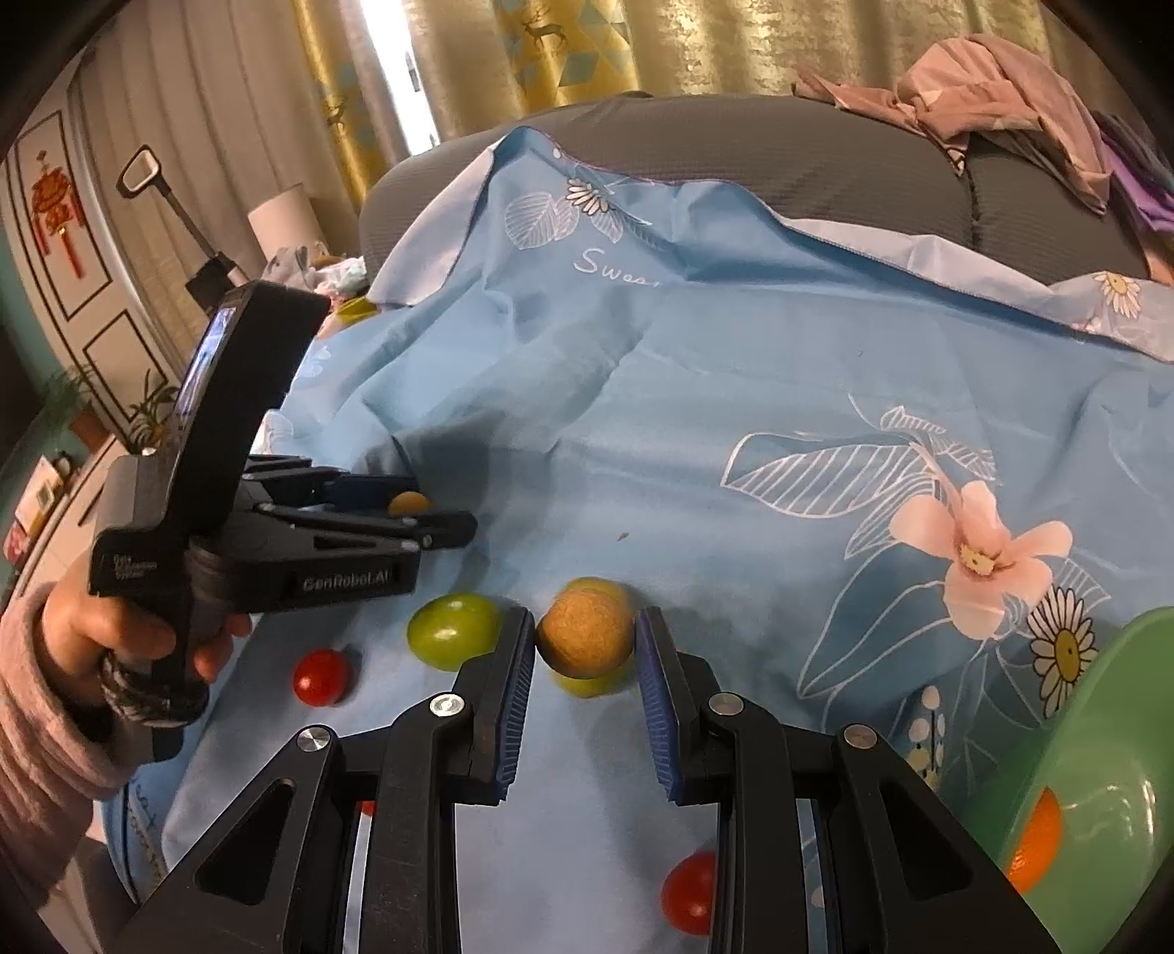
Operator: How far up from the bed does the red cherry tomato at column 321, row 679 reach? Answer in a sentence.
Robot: It's 0.8 inches tall.
